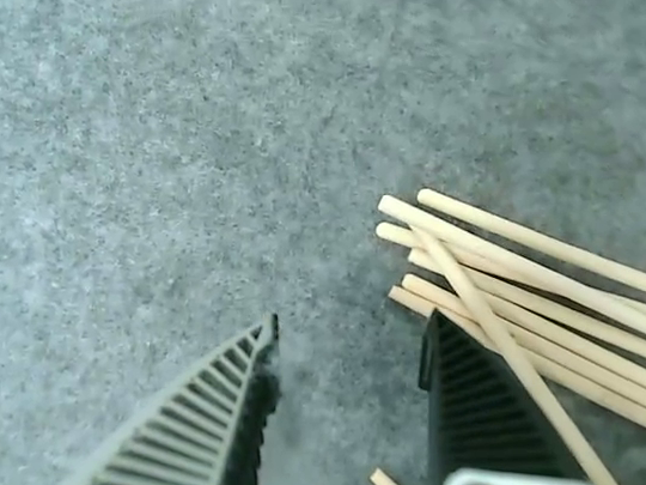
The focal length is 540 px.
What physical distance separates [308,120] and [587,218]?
0.091m

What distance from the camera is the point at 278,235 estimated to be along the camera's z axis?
0.166 metres

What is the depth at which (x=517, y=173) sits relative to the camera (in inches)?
6.57

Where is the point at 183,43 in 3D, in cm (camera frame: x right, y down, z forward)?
(-4.3, -6.1, 17.0)

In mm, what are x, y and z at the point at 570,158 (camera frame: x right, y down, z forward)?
(76, -26, 167)

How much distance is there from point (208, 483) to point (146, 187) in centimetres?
10.8

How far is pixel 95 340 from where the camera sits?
165 millimetres

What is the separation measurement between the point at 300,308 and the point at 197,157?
5.6 centimetres

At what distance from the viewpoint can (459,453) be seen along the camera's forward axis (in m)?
0.085

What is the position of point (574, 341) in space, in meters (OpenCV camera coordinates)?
(0.073, 0.029, 0.157)

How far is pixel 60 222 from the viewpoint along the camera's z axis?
6.63 inches

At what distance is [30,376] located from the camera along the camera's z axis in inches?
6.50

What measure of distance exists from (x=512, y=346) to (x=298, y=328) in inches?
2.43

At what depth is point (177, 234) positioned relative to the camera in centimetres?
16.7

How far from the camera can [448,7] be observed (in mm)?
170

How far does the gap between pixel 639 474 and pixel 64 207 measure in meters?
0.191

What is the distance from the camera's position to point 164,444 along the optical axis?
89 millimetres

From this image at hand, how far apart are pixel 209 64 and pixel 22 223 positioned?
0.248ft
